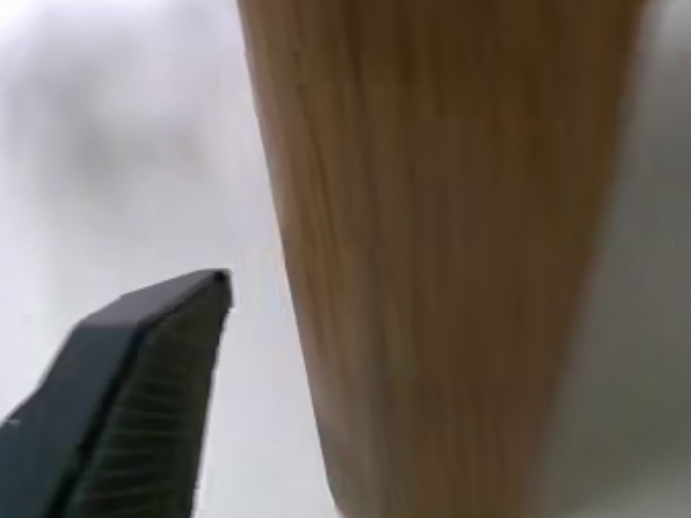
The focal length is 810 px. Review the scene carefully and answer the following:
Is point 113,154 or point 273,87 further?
point 113,154

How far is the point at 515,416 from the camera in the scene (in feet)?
0.31

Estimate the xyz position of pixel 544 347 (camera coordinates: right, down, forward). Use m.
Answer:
(0.022, 0.010, 0.089)

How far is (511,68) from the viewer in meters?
0.07

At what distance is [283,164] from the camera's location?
8.2 centimetres

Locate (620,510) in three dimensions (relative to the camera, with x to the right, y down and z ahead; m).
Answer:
(0.037, 0.034, 0.108)

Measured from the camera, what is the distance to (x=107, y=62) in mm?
271

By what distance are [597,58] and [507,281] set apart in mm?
25

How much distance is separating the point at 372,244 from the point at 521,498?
0.179 ft

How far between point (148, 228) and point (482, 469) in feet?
0.42

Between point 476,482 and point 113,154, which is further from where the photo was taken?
point 113,154

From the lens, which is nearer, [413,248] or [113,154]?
[413,248]

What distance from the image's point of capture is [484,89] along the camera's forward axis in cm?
6.8

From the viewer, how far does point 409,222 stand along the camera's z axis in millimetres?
78

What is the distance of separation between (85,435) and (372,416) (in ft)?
0.14

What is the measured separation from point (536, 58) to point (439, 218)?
18 mm

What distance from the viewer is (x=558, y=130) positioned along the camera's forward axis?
0.233 ft

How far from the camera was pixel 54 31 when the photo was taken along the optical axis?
12.11 inches

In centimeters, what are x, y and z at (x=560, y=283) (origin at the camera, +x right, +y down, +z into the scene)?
(2.3, 0.3, 8.4)

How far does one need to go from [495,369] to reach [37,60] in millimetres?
260

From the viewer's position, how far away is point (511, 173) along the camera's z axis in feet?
0.24
